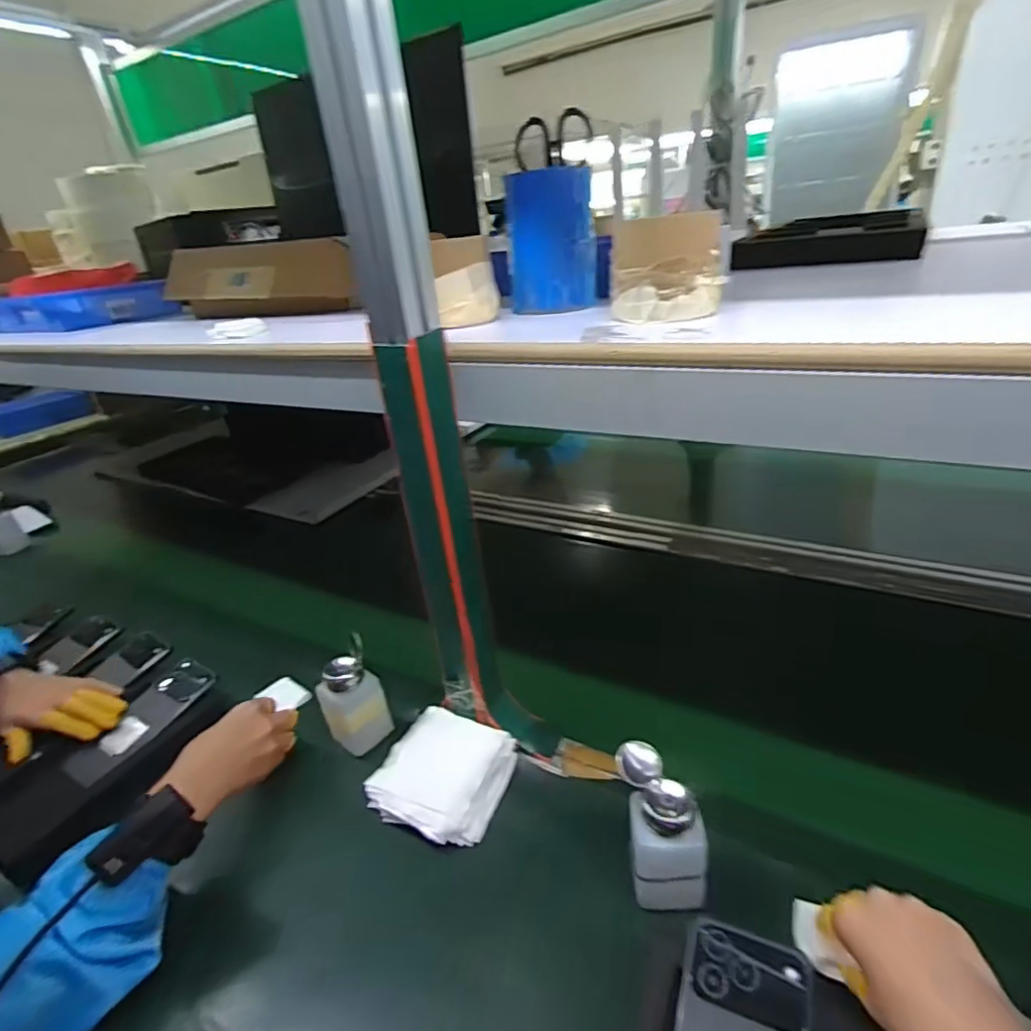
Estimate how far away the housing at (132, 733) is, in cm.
64.3
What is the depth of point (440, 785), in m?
0.540
